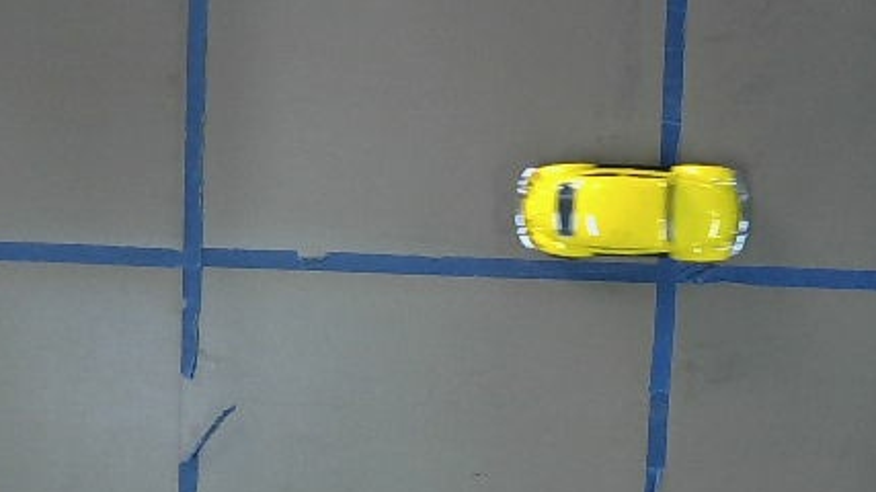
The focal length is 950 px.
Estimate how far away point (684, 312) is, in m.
0.492
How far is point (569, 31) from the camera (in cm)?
48.2
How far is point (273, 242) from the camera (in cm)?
49.2
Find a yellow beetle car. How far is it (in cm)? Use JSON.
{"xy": [581, 210], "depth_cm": 46.1}
